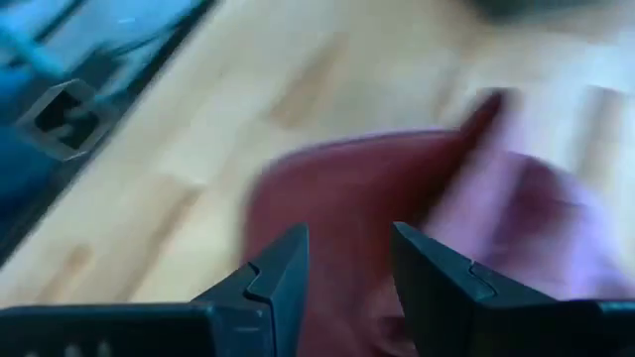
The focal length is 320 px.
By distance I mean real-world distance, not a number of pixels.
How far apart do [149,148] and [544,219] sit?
0.26 meters

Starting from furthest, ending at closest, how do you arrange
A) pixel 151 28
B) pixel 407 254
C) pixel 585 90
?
pixel 151 28 → pixel 585 90 → pixel 407 254

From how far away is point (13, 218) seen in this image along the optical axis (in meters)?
0.22

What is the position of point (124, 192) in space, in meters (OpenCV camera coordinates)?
(-0.142, 0.008, 0.226)

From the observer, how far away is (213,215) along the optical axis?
0.21 m

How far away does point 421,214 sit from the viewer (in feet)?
0.60

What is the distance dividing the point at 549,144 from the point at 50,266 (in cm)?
34.3

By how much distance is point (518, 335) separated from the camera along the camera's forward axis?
4.8 cm

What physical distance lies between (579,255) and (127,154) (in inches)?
11.51

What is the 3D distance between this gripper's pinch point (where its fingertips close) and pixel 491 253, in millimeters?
98

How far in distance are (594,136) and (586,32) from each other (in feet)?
0.30

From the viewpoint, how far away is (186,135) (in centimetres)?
23.8

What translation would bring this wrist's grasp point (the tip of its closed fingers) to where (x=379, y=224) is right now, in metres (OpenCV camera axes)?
(0.021, 0.007, 0.080)

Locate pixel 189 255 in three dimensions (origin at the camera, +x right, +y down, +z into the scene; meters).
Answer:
(-0.088, 0.047, 0.207)

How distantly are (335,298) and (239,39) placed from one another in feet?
0.72

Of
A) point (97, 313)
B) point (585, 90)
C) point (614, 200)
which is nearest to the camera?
point (97, 313)

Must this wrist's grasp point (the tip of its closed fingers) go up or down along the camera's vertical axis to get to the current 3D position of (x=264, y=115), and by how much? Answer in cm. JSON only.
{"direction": "up", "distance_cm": 6.8}

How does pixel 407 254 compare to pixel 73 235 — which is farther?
pixel 73 235

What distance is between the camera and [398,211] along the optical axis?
7.42 inches

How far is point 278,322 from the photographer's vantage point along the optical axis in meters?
0.06

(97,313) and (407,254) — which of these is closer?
(97,313)

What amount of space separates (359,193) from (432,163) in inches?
1.86

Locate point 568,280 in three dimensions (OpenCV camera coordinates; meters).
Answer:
(0.121, 0.049, 0.160)

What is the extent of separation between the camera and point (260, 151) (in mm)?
230

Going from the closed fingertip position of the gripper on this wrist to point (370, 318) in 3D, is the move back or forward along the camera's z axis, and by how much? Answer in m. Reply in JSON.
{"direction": "forward", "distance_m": 0.063}

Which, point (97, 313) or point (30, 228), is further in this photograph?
point (30, 228)

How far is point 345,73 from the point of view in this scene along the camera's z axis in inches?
9.77
